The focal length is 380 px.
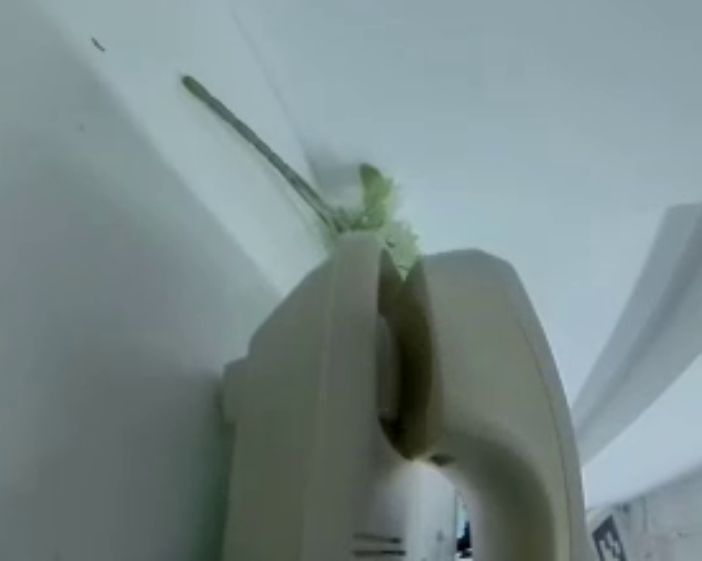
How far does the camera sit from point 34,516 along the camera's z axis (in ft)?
0.151

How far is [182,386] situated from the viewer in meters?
0.102

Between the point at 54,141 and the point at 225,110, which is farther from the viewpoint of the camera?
the point at 225,110

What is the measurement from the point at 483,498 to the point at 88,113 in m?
0.151

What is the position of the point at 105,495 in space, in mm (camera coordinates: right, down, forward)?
(-53, 44, 63)

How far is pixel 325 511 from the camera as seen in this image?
62 millimetres

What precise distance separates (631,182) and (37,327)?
1.663 feet

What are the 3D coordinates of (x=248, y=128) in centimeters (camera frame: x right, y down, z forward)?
(-5.4, -8.6, 21.3)

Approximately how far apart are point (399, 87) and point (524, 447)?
31.1 centimetres

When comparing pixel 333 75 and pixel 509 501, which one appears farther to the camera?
pixel 333 75

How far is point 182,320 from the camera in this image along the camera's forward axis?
0.113 meters

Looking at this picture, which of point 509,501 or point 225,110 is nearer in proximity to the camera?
point 509,501

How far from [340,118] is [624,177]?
299 mm

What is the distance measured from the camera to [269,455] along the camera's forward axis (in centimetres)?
7.3

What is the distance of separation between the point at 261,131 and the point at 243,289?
13.5 centimetres

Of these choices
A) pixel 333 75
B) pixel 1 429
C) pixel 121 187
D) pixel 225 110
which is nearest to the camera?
pixel 1 429

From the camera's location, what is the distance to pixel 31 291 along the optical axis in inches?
2.58

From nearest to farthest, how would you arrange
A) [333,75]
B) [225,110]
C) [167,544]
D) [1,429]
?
[1,429] < [167,544] < [225,110] < [333,75]

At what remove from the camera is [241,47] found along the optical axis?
0.263 m

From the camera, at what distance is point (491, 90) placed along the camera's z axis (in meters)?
0.324

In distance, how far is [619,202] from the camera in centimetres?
41.5

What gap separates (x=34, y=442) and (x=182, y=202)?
0.100 meters

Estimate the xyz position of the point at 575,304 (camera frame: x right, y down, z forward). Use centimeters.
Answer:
(33.6, 2.1, 55.5)
